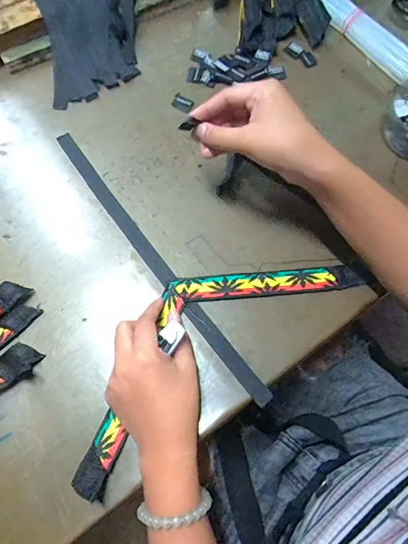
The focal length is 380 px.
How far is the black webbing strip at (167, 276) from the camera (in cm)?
40.5
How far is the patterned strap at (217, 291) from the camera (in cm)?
37.6
